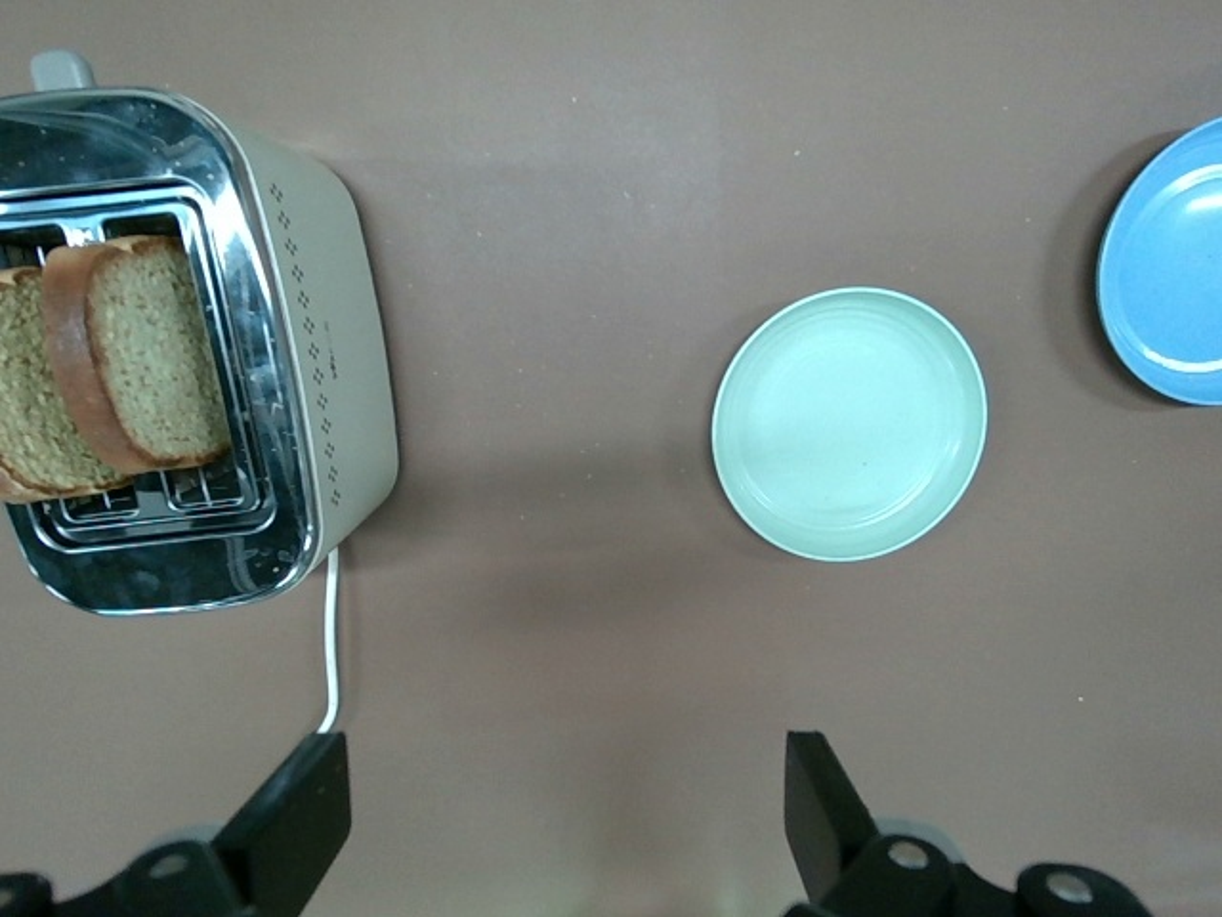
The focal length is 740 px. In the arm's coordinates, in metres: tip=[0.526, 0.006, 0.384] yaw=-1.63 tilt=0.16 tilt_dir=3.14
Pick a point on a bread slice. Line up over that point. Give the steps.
Bread slice: pixel (128, 352)
Where the gripper would land: (597, 418)
Error right in the image ≈ -0.198 m
Error up in the image ≈ 0.074 m
Image right, in the arm's axes = (cos(yaw), sin(yaw)) = (cos(-1.63), sin(-1.63)) = (-0.059, -0.998)
Image up, in the arm's axes = (-sin(yaw), cos(yaw)) = (0.998, -0.059)
Move = error right × image right + error up × image up = -0.198 × (-0.059, -0.998) + 0.074 × (0.998, -0.059) = (0.086, 0.193) m
Target = tip + move = (0.526, 0.006) + (0.086, 0.193) = (0.612, 0.199) m
Length of the move = √(0.086² + 0.193²) = 0.211 m
Lined up already (within 0.02 m)? 0.211 ≥ 0.02, so no
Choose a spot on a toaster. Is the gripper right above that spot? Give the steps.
Toaster: pixel (100, 163)
Where the gripper would land: (597, 418)
Error right in the image ≈ -0.214 m
Error up in the image ≈ 0.156 m
Image right, in the arm's axes = (cos(yaw), sin(yaw)) = (cos(-1.63), sin(-1.63)) = (-0.059, -0.998)
Image up, in the arm's axes = (-sin(yaw), cos(yaw)) = (0.998, -0.059)
Move = error right × image right + error up × image up = -0.214 × (-0.059, -0.998) + 0.156 × (0.998, -0.059) = (0.168, 0.204) m
Target = tip + move = (0.526, 0.006) + (0.168, 0.204) = (0.694, 0.210) m
Length of the move = √(0.168² + 0.204²) = 0.264 m
Lined up (within 0.02 m)? 0.264 ≥ 0.02, so no
